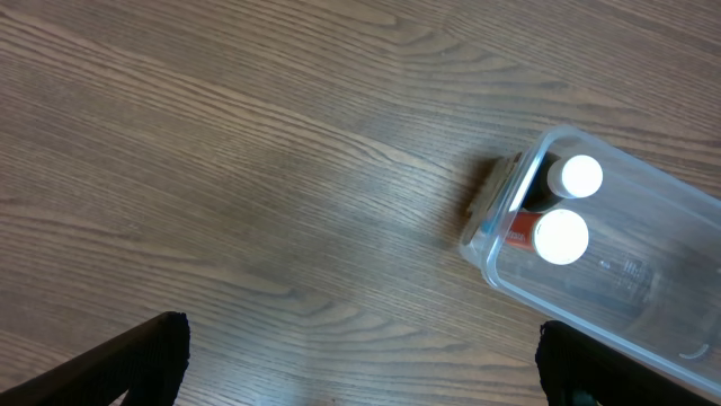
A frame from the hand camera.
How far ahead of your fingertips is the container at (642, 287), counting only the way the gripper faces?
9.1 inches
What lateral offset do the fingertips have to make up to be aligned with the container at (642, 287)?
11.5 inches to the right
